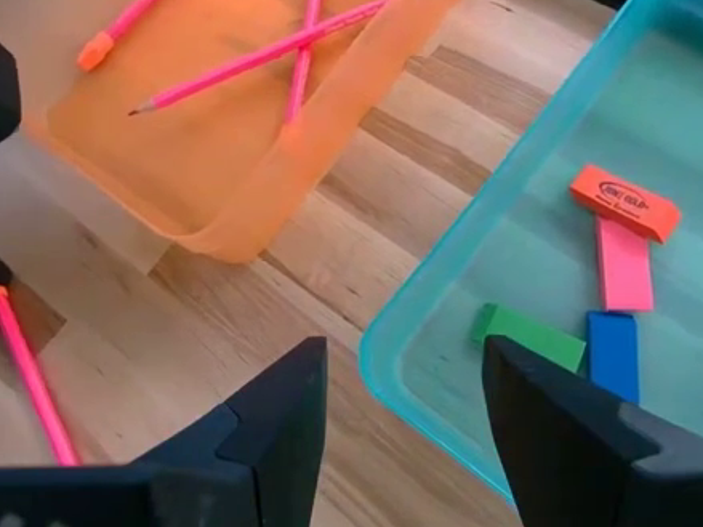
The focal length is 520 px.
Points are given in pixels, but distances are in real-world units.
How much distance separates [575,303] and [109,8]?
1.096 ft

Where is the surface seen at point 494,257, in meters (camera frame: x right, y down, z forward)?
(0.071, -0.003, 0.258)

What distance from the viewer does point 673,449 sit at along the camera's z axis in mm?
60

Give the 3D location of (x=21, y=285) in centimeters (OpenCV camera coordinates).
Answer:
(-18.1, 1.2, 28.6)

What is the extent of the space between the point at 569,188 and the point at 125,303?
235 mm

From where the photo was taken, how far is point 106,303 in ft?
0.909

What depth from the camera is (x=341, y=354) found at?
25.4 cm

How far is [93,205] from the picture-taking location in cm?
29.6

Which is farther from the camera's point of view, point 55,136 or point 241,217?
point 55,136

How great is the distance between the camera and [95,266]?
28.4cm

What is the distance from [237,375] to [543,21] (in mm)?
259

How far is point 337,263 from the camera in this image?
0.268 metres

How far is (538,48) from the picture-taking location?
290 millimetres

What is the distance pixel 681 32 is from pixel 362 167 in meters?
0.185

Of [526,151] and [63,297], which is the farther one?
[63,297]

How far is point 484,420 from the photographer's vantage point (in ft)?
0.776

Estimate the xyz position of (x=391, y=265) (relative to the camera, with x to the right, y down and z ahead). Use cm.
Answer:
(2.1, 0.1, 26.4)

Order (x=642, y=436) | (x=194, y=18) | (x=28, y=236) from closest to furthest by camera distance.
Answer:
(x=642, y=436) < (x=28, y=236) < (x=194, y=18)

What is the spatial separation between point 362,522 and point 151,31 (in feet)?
1.011

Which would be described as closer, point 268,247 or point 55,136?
point 268,247

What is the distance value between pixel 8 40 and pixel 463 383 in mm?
355

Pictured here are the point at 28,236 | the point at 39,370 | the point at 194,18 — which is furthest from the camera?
the point at 194,18

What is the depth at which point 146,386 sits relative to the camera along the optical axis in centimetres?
26.1
